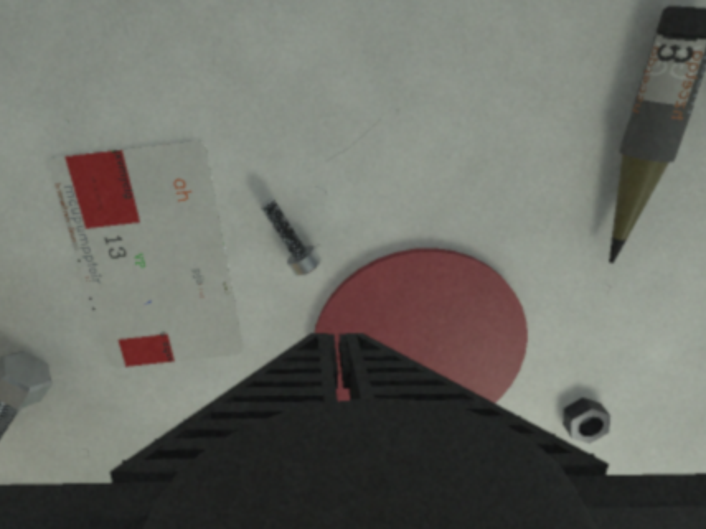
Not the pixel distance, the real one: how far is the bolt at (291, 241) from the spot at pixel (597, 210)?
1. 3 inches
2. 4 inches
2
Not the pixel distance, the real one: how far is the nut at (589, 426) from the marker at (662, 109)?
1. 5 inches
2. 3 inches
1
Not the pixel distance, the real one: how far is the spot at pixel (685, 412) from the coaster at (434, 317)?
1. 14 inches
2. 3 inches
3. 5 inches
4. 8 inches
3
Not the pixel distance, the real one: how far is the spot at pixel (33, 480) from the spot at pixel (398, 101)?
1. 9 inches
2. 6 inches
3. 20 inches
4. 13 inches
1
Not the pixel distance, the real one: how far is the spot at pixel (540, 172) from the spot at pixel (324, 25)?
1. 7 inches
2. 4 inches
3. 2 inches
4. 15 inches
2
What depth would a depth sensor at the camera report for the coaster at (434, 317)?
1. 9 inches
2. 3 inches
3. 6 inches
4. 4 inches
1
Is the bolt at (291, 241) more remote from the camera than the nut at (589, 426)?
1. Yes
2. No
2
